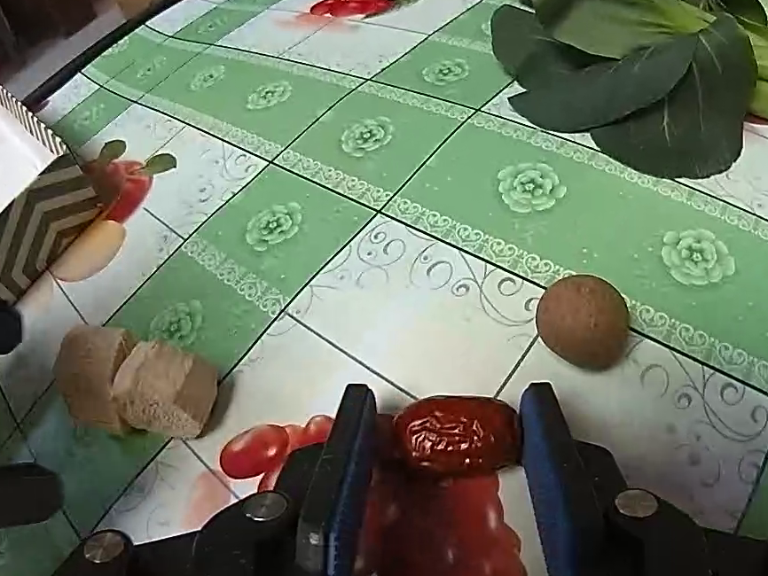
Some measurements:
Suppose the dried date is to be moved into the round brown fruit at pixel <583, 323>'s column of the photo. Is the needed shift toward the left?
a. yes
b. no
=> b
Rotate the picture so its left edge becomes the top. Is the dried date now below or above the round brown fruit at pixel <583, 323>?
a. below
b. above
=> b
